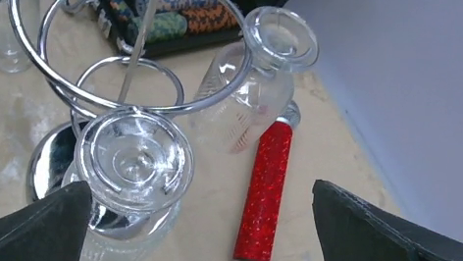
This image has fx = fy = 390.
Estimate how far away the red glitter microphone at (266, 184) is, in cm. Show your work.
Physical size ~ 3.8 cm
Edges: (250, 181), (282, 188)
Apparent size = sqrt((282 - 250)**2 + (188 - 181)**2) = 33 px
Depth = focal length * physical size / apparent size = 390 * 3.8 / 33 = 44.9 cm
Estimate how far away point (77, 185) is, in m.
0.139
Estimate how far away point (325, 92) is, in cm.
60.8
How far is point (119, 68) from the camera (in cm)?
49.8
